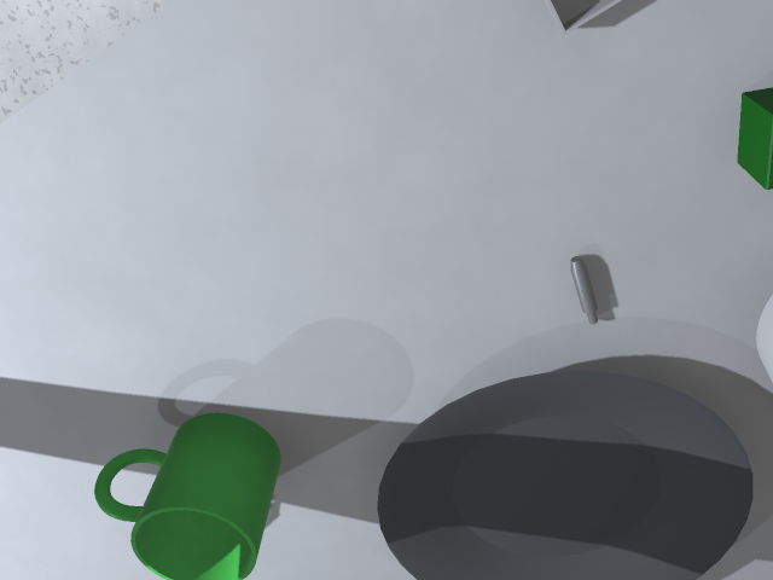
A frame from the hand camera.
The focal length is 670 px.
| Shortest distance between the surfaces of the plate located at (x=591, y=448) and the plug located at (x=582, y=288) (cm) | 3 |
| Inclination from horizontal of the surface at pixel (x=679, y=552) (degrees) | 24 |
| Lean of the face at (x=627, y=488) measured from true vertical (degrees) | 90 |
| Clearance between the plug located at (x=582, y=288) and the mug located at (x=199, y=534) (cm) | 24 |
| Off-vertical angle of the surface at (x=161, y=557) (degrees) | 0 |
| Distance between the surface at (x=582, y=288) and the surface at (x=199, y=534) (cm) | 32 |
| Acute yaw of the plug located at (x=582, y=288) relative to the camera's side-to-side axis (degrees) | 68 |
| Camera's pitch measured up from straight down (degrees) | 32 |
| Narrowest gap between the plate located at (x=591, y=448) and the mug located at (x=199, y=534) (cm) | 8 |
